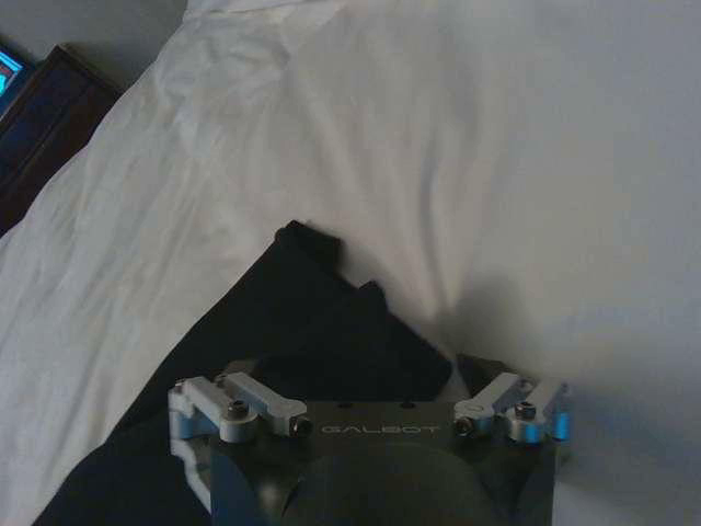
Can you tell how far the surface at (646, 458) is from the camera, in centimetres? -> 13 cm
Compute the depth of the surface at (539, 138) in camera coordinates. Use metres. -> 0.21 m
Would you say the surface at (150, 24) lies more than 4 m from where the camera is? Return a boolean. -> false
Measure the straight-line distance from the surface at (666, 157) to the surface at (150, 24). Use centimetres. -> 343 cm
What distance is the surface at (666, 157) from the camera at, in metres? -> 0.17 m
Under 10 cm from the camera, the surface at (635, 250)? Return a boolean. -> false
